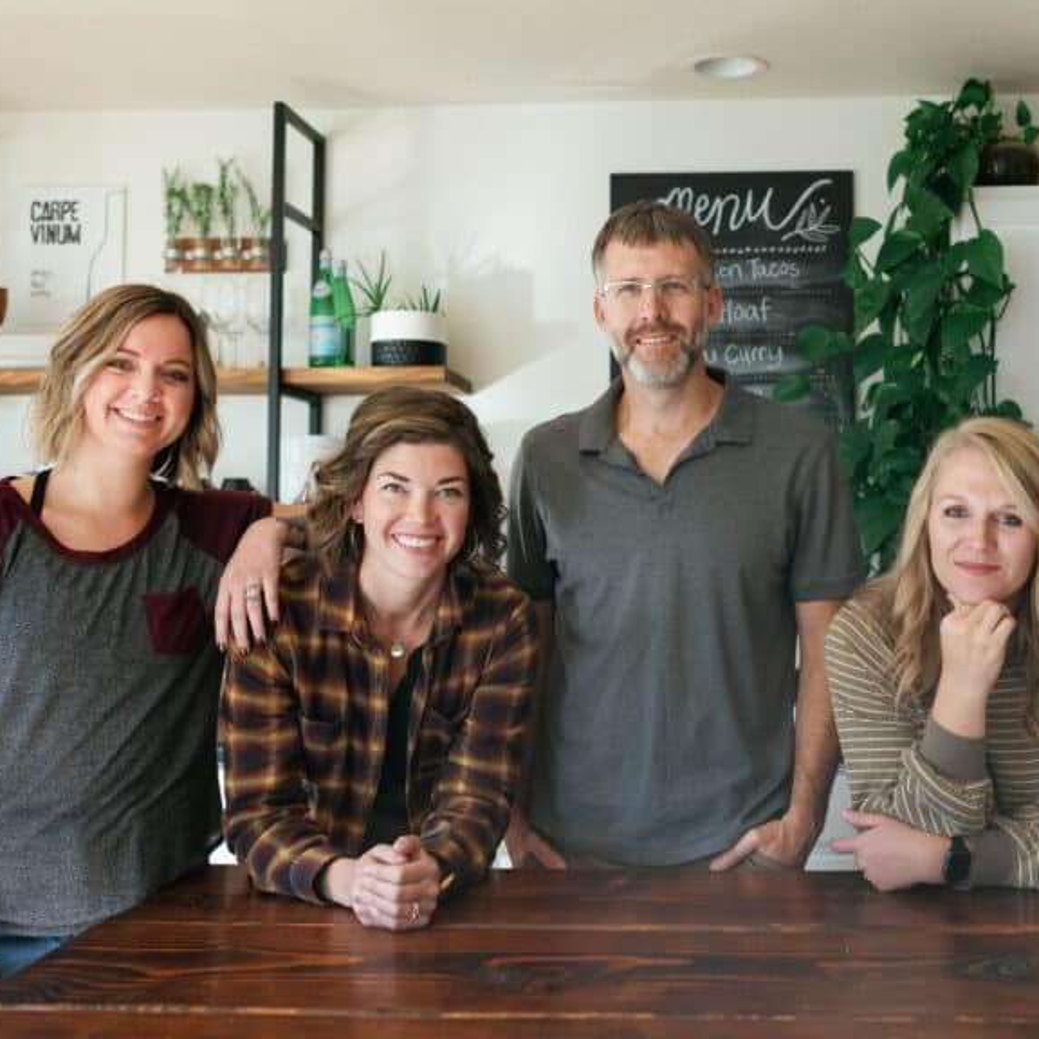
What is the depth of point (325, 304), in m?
3.430
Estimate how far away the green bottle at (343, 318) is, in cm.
349.6
